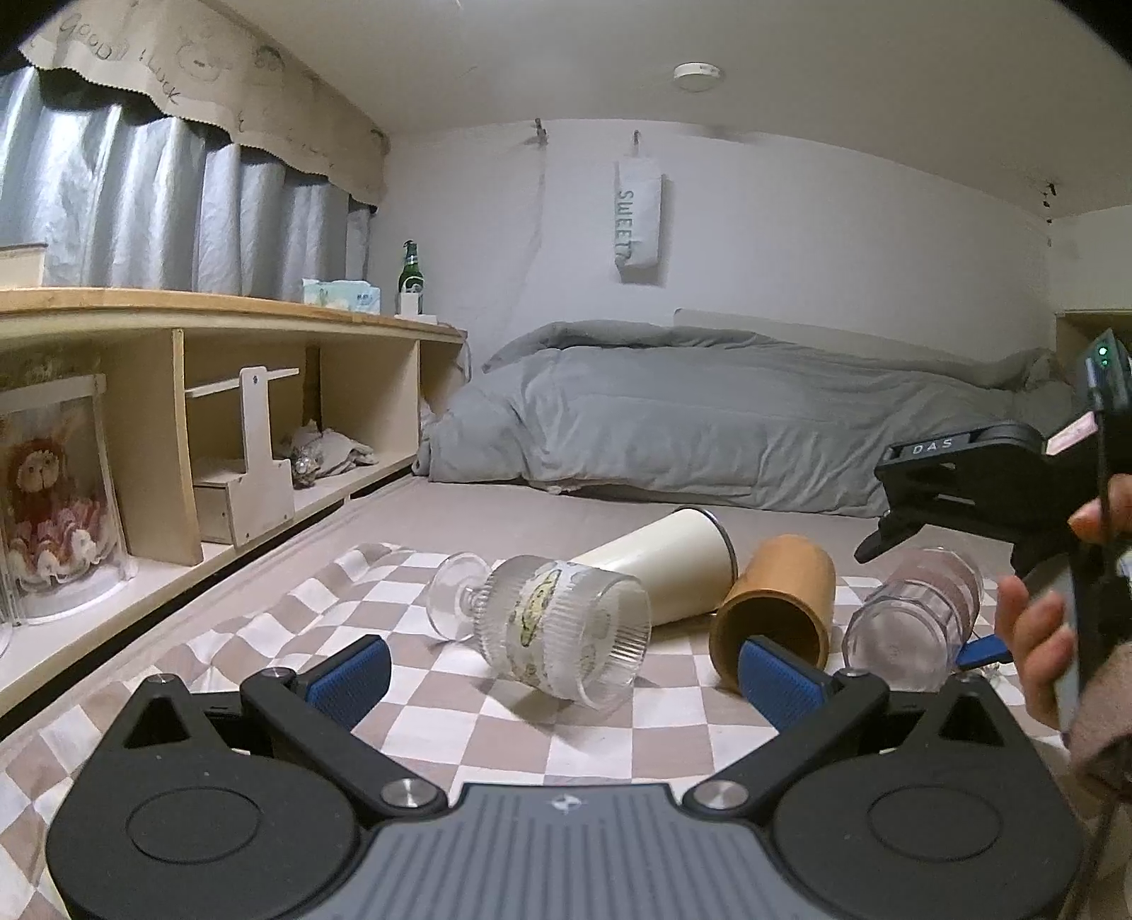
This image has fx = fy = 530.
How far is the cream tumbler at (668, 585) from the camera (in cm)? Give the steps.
Real size ≈ 6.9 cm
Endpoints: (642, 527), (683, 618)
Apparent size = √((683 - 642)² + (618 - 527)²) = 100 px
Depth = focal length · real size / apparent size = 530 · 6.9 / 100 = 36.6 cm
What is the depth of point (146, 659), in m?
0.329
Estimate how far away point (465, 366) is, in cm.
140.2
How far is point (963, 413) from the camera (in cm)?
104.6
